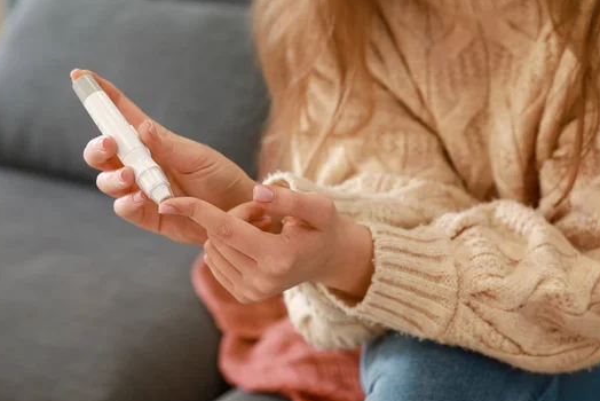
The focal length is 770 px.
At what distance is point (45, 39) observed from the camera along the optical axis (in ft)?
4.68

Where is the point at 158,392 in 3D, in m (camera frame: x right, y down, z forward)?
(-0.19, 0.25, 1.01)

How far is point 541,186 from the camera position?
2.67 ft

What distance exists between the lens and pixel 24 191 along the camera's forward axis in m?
1.42

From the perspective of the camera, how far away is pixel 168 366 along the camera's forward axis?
1031mm

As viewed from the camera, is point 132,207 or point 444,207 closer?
point 132,207

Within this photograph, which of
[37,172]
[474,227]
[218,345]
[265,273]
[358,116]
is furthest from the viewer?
[37,172]

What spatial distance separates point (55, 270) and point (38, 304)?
0.09 m

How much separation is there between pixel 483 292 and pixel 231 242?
0.83 ft

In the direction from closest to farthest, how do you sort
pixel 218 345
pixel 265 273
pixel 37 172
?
pixel 265 273, pixel 218 345, pixel 37 172

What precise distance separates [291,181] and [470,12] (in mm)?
303

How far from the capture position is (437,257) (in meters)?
0.71

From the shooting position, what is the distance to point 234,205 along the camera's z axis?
706mm

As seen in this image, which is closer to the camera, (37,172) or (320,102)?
(320,102)

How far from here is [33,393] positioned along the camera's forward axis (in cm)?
96

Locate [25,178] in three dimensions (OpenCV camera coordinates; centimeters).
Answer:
(-53, -4, 147)

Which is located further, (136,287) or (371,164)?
(136,287)

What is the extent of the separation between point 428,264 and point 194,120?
69cm

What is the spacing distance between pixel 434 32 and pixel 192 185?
36 centimetres

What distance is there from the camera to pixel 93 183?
1427mm

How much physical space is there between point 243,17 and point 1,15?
1106 mm

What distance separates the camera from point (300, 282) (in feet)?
2.17

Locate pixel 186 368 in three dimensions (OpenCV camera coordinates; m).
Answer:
(-0.16, 0.23, 1.05)
